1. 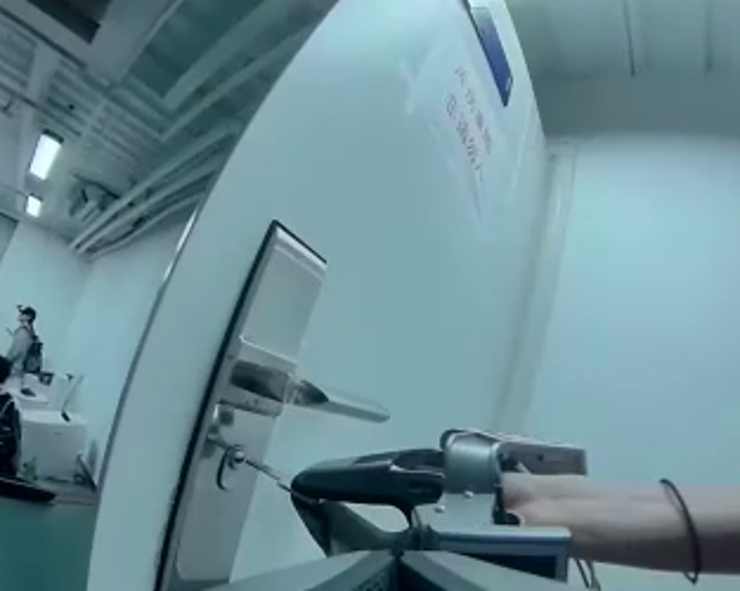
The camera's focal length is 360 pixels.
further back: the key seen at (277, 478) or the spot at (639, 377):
spot at (639, 377)
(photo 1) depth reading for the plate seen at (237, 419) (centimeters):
28
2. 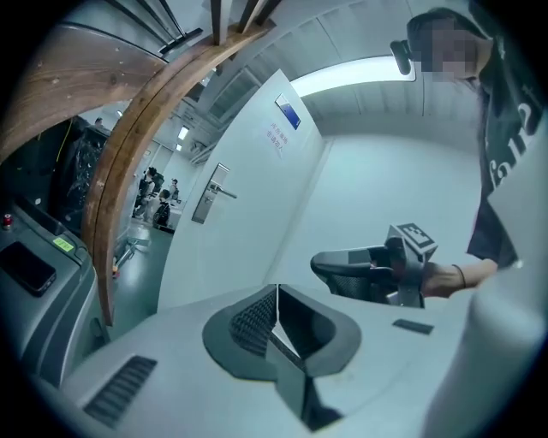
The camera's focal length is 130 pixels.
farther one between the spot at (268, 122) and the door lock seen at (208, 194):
spot at (268, 122)
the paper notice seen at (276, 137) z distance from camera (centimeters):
84
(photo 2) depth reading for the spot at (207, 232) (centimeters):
72
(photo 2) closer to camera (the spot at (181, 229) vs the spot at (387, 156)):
spot at (181, 229)
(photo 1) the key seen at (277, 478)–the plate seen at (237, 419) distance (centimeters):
6
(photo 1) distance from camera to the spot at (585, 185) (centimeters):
110
